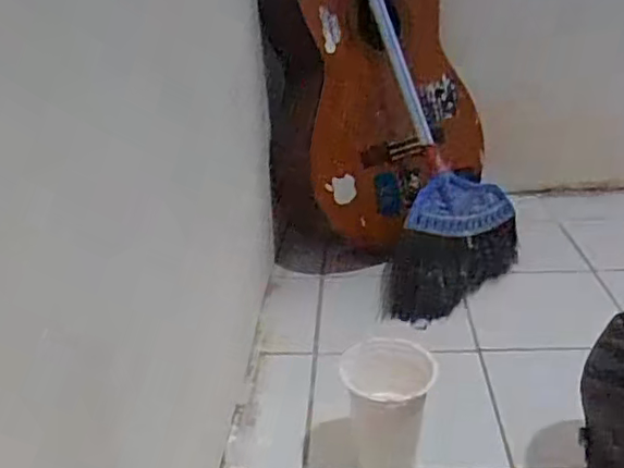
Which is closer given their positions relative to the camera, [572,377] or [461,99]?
[572,377]

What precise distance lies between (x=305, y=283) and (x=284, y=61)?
0.337 meters

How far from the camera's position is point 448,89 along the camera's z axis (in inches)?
41.98

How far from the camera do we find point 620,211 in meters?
1.135

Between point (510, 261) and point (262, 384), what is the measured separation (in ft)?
1.441

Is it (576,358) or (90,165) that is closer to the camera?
(576,358)

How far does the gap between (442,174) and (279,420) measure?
0.460 metres

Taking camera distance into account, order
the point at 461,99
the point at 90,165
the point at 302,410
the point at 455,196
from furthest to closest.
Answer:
1. the point at 461,99
2. the point at 455,196
3. the point at 90,165
4. the point at 302,410

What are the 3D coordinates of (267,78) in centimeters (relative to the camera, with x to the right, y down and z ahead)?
(-6.8, -23.8, 103.8)

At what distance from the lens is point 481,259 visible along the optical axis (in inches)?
38.66

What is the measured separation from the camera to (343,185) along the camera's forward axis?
94.3 centimetres

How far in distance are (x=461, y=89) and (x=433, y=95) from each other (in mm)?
69

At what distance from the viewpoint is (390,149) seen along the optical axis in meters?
0.989

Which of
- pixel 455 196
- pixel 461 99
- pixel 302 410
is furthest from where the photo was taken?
pixel 461 99

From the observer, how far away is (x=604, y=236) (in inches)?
41.65

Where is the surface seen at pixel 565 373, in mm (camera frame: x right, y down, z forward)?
(301, 166, 791)

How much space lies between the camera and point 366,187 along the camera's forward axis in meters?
1.037

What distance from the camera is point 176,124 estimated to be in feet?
2.771

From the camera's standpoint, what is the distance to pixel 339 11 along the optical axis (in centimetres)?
95.4

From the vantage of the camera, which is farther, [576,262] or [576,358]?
[576,262]

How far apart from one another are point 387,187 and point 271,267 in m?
0.220

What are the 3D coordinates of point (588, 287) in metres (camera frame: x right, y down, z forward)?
(0.403, 0.078, 0.970)

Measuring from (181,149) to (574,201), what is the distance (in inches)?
27.19
